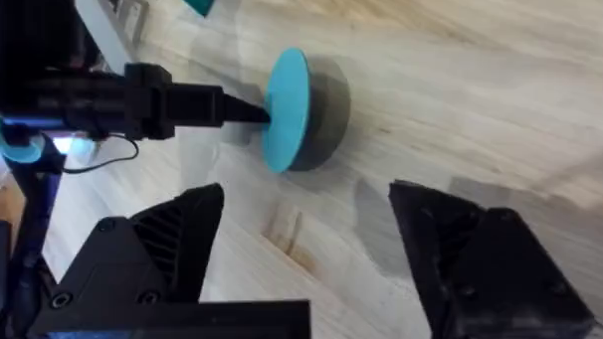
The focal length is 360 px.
Roughly how far is the point at x=292, y=233 from the teal plate at x=287, y=108 in the actual scene? (in centimetres)
Answer:
11.9 centimetres
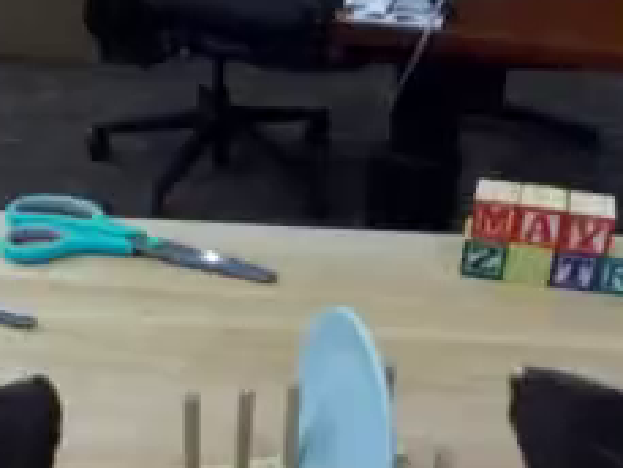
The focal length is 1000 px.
Roughly how far is the point at x=213, y=374 from the point at x=531, y=1 in the actual scene? (in centimetres)
Answer:
113.4 centimetres
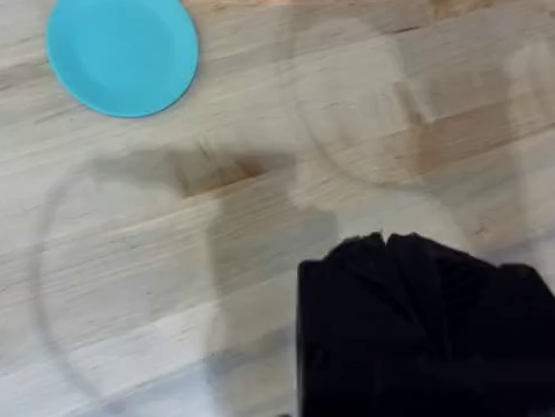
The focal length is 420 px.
Roughly how far is the sky-blue plate at x=121, y=55 from the point at x=435, y=228 in the actual scene? (in centimetres)
Answer:
32.3 centimetres
